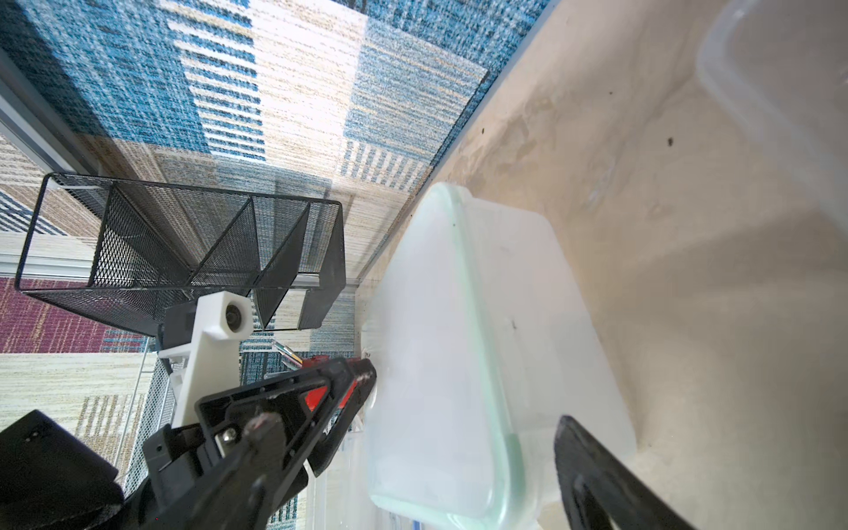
Input: How far off are the gripper fingertips from the translucent rectangular plastic tub at 481,345?
Output: around 0.04 meters
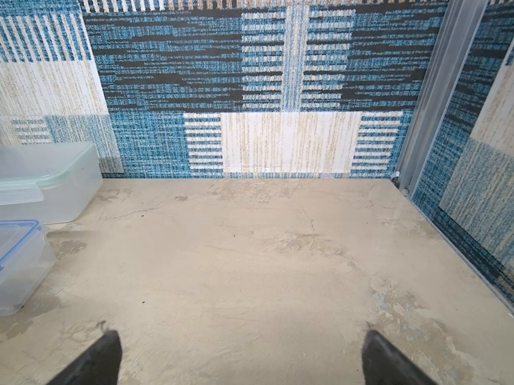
Input: How far off are the gripper fingertips from the translucent rectangular plastic tub at 31,181?
Output: around 0.37 meters
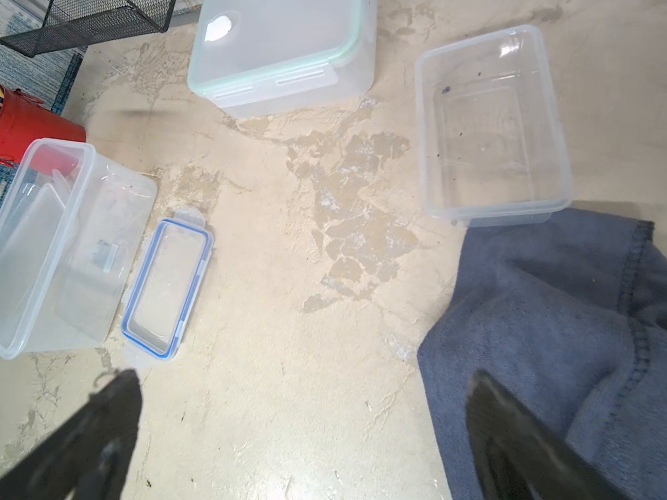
Input: How far off are the gripper fingertips from the blue-rimmed lid?
Output: around 0.35 meters
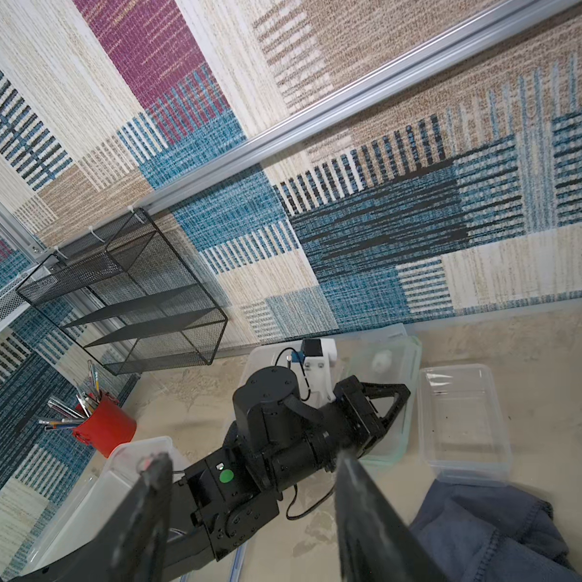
Input: How far off are the gripper fingertips from the grey-blue cloth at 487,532?
Output: around 0.35 meters
